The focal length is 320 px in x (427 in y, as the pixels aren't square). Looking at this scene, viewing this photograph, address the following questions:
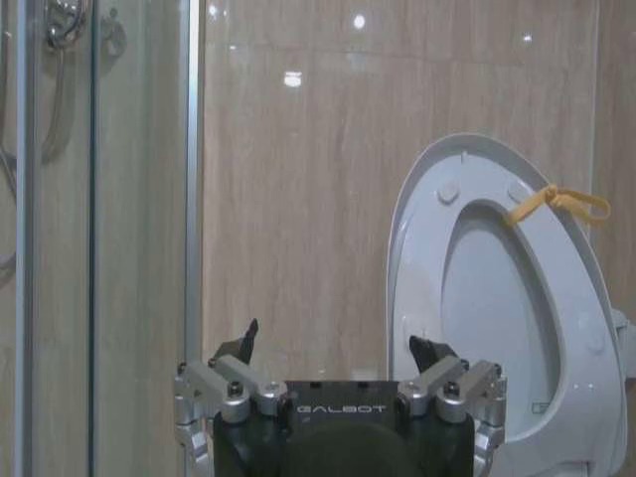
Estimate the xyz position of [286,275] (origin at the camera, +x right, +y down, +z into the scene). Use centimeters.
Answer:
(-9.0, 6.1, 85.6)

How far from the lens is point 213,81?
2.794ft

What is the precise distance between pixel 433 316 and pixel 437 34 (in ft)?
2.146

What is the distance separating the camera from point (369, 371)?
87.0cm

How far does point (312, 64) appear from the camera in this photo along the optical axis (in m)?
0.871

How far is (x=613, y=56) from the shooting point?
861 mm

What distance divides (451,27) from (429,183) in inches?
19.20

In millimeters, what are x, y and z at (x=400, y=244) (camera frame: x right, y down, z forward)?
(146, 0, 586)

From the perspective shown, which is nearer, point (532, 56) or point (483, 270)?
point (483, 270)

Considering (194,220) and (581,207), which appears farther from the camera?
(194,220)

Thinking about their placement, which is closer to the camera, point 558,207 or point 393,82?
point 558,207

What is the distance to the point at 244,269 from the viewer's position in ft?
2.781

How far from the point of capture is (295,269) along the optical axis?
858 millimetres

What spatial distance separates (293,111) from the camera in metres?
0.866

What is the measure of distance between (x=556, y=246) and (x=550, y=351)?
0.451ft

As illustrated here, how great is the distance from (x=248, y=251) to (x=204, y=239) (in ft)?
0.382

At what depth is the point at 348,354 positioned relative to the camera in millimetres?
868

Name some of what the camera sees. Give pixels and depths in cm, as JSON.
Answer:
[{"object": "lid", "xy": [492, 288], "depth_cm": 60.1}]
